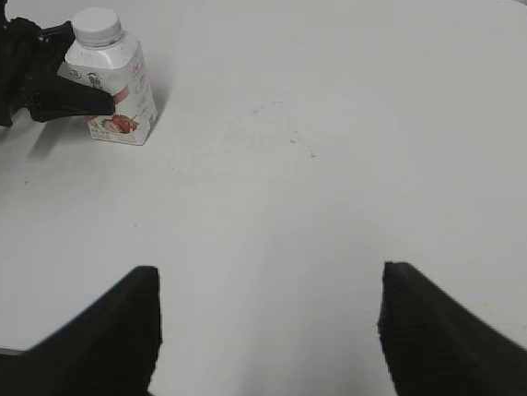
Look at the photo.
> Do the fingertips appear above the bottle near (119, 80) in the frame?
No.
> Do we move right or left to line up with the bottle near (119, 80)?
Hmm, left.
